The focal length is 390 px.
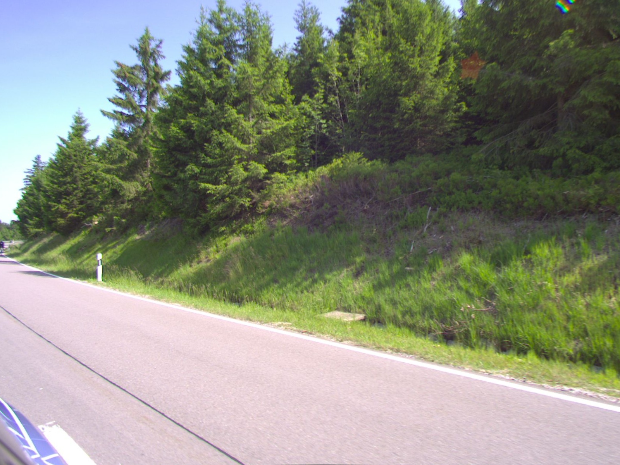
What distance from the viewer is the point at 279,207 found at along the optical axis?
47.0 ft

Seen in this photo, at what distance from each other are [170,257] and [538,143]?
13796mm

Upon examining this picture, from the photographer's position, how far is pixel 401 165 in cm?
1315

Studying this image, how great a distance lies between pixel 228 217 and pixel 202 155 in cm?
268

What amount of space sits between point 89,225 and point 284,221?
2742 cm

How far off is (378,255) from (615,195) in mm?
4973

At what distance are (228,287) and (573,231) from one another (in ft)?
29.1

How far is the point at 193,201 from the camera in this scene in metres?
16.0

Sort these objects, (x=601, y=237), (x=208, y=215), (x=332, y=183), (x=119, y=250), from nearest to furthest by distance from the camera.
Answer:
(x=601, y=237), (x=332, y=183), (x=208, y=215), (x=119, y=250)

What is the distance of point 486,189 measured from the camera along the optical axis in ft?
30.7

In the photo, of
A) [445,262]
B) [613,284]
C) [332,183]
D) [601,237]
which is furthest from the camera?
[332,183]

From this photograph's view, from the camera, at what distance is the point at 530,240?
24.6ft

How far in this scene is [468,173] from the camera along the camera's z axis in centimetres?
1032

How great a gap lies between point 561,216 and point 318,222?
6753 mm

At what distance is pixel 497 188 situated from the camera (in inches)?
363

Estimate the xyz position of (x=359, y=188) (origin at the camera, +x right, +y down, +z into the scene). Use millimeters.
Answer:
(1585, -1349, 12172)

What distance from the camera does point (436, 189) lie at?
10280 millimetres

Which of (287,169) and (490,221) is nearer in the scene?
(490,221)

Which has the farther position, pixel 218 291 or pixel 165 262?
pixel 165 262

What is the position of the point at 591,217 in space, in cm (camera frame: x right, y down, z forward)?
(552, -29, 738)

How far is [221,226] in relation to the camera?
51.2ft

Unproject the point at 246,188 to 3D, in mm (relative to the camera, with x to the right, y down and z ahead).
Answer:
(-2443, -1634, 14969)

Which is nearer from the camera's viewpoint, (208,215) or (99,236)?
(208,215)
